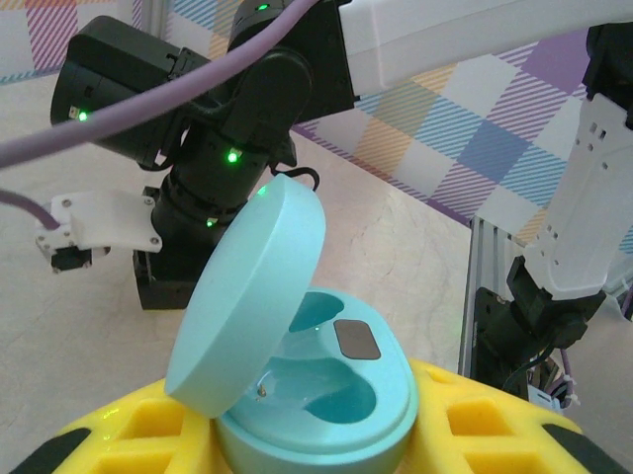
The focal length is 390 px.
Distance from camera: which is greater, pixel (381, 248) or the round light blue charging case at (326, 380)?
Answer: pixel (381, 248)
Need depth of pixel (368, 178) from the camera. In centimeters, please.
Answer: approximately 70cm
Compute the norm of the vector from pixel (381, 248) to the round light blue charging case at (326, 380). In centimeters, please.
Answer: approximately 50cm
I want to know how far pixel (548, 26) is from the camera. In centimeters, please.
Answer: approximately 20cm
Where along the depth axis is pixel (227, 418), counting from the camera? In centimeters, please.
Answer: approximately 6cm
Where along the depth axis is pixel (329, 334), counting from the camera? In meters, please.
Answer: approximately 0.08m
